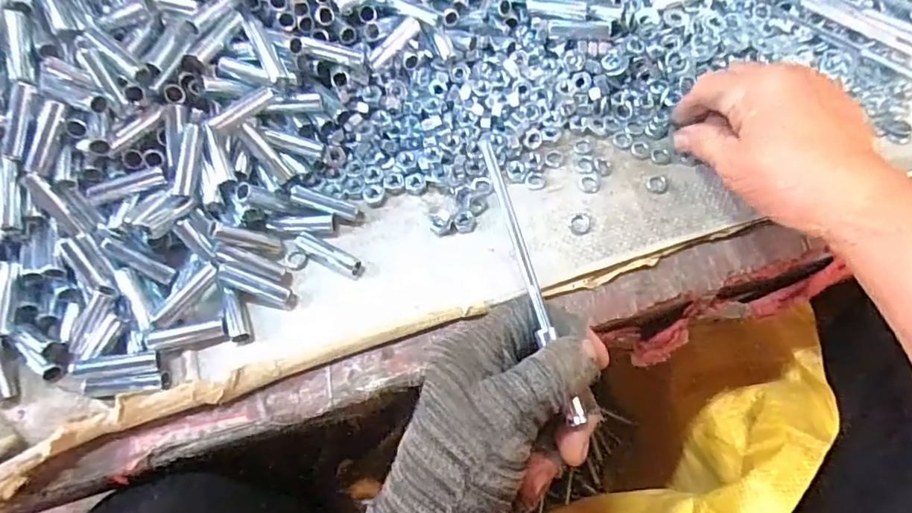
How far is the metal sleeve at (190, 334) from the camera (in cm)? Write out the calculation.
Endpoints: (145, 343), (225, 328)
Actual span: about 4.7 cm
Span in the image = sqrt((225 - 145)^2 + (343 - 328)^2) = 81 px
Focal length: about 540 px
Depth = focal length * actual span / span in the image = 540 * 4.7 / 81 = 31.3 cm
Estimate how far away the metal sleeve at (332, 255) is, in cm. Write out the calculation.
Endpoints: (295, 237), (362, 273)
Actual span: about 4.7 cm
Span in the image = sqrt((362 - 295)^2 + (273 - 237)^2) = 76 px
Depth = focal length * actual span / span in the image = 540 * 4.7 / 76 = 33.4 cm
